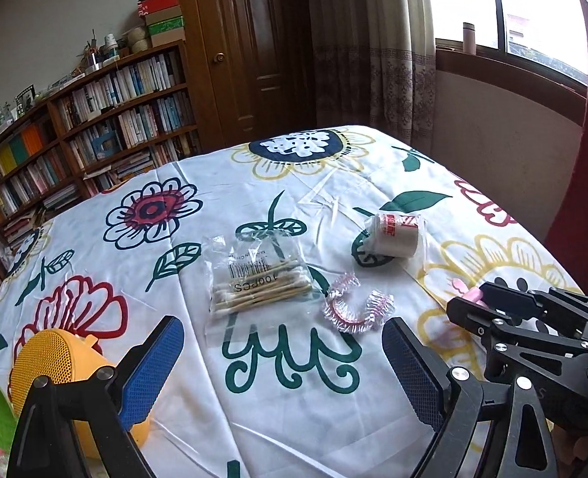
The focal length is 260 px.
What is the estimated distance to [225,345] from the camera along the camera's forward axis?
0.172m

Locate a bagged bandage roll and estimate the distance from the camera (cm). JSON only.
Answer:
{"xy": [397, 236], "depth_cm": 20.4}

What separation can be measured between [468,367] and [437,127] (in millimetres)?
1289

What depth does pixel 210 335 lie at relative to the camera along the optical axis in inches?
7.01

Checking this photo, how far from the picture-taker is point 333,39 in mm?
1161

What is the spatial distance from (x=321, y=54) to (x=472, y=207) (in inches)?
57.85

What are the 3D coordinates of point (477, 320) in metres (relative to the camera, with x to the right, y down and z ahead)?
(0.115, 0.050, 0.127)

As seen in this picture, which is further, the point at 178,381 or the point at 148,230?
the point at 148,230

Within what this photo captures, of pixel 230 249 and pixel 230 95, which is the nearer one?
pixel 230 249

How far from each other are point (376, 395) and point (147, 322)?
0.605ft

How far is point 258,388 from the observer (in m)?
0.148

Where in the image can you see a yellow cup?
(49,364)

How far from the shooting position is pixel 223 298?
0.635ft

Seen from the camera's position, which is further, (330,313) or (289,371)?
(330,313)

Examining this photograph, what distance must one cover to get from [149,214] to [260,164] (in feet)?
0.571

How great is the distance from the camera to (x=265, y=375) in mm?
155

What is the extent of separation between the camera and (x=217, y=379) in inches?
5.98

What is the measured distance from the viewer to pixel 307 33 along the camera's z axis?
131.2 centimetres

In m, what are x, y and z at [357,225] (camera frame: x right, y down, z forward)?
(0.064, -0.013, 0.259)
